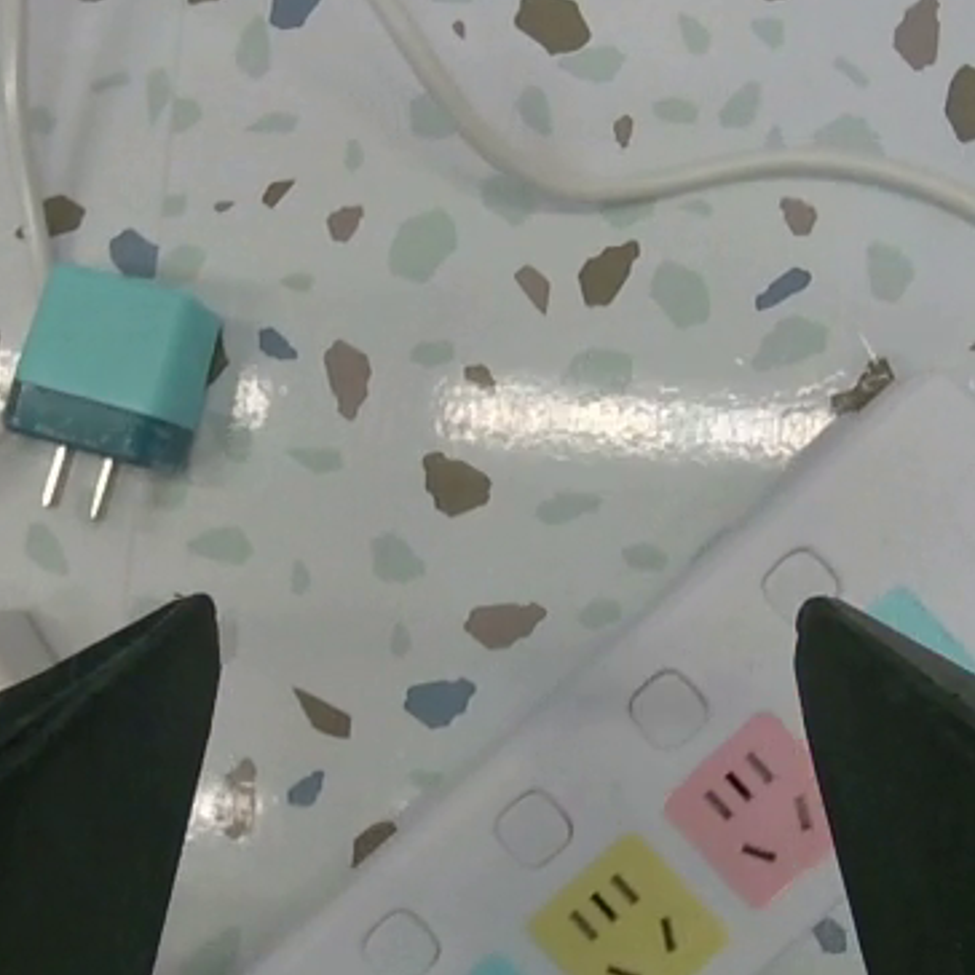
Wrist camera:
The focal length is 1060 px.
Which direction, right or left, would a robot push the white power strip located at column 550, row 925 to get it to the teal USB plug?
left
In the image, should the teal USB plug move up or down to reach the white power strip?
down
